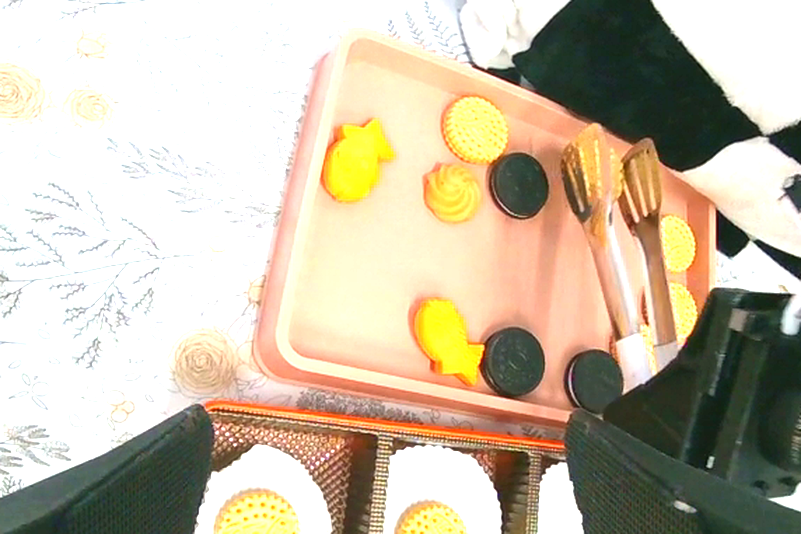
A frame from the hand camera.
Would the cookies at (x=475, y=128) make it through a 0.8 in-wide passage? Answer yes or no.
No
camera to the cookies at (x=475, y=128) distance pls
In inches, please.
16.5
